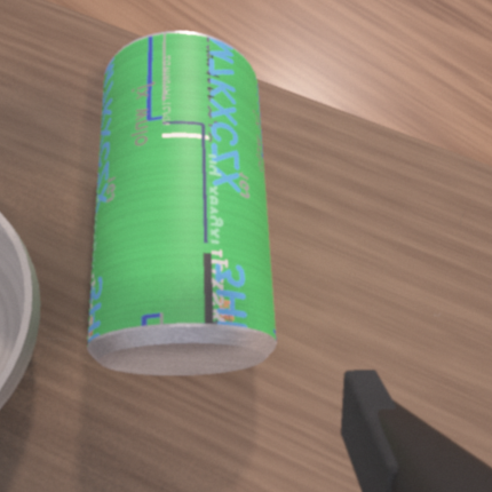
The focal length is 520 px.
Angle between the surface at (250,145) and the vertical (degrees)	36
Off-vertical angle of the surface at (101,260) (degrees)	36
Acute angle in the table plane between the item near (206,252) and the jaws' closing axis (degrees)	90
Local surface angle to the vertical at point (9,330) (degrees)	54
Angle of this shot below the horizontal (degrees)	66
